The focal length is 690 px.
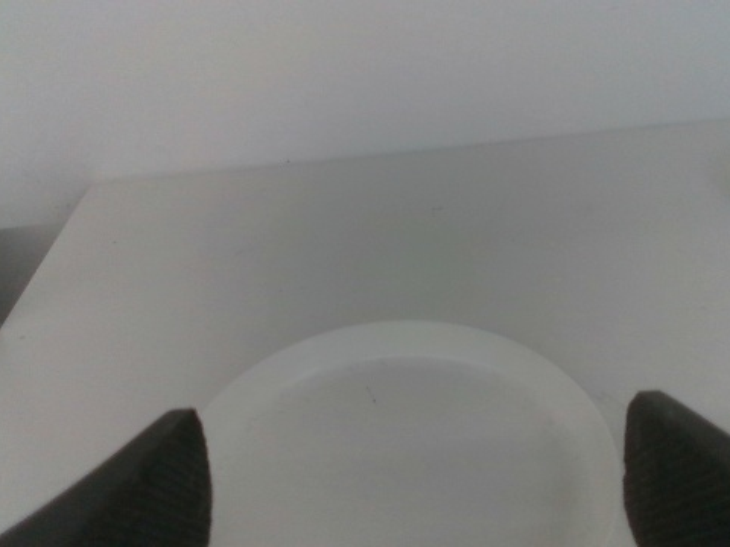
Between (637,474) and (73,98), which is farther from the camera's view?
(73,98)

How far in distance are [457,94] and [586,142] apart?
126 mm

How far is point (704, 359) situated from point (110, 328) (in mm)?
337

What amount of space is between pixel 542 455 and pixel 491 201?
0.266 meters

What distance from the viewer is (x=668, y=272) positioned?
421mm

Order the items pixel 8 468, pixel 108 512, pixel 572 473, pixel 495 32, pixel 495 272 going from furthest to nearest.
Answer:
pixel 495 32 → pixel 495 272 → pixel 8 468 → pixel 572 473 → pixel 108 512

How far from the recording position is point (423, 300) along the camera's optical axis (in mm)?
420

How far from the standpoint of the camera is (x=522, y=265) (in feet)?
1.457

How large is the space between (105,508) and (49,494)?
0.265 metres

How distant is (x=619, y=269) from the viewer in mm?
430

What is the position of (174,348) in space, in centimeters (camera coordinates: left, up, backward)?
(10.9, -4.3, -40.2)

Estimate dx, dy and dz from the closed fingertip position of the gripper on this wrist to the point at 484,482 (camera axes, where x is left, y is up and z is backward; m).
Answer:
(-0.041, -0.058, -0.173)

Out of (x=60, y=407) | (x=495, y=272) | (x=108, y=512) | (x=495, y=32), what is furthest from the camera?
(x=495, y=32)

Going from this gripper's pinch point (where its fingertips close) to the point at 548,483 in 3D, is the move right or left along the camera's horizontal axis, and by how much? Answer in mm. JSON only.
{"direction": "right", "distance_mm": 67}

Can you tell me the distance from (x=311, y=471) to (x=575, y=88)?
1.460ft

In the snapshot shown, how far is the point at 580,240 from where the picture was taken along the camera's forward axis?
464 mm

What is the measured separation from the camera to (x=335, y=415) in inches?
13.21

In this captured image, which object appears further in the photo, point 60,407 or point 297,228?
point 297,228

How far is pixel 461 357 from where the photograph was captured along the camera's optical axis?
1.176 ft

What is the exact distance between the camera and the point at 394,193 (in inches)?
22.02

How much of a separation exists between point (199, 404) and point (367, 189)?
26.7 cm

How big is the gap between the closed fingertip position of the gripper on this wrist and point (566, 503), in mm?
183

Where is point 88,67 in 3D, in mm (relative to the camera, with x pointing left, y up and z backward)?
(224, 168, -576)

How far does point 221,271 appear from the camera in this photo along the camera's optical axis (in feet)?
1.559

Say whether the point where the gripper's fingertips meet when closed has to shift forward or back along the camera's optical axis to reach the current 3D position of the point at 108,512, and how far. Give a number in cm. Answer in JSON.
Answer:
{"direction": "back", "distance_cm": 3.4}

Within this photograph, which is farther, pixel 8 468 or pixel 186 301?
pixel 186 301

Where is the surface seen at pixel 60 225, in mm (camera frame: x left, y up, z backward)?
(277, 44, -645)
